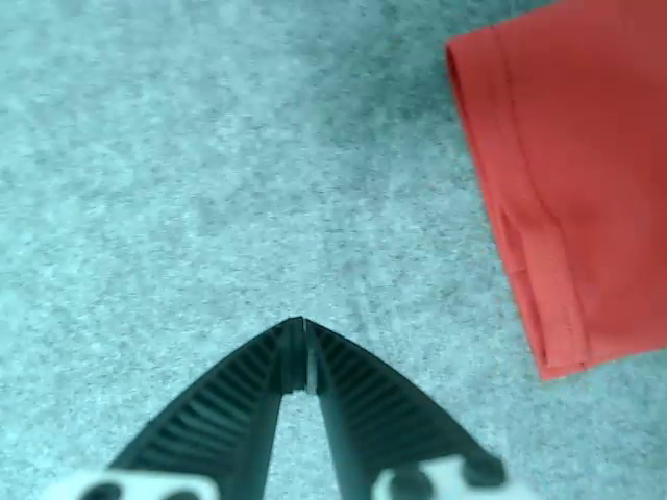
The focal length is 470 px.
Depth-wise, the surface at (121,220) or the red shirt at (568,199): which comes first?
the red shirt at (568,199)

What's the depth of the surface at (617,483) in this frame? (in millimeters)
227mm

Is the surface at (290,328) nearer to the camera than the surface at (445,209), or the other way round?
the surface at (290,328)

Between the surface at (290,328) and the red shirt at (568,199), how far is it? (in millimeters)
132mm

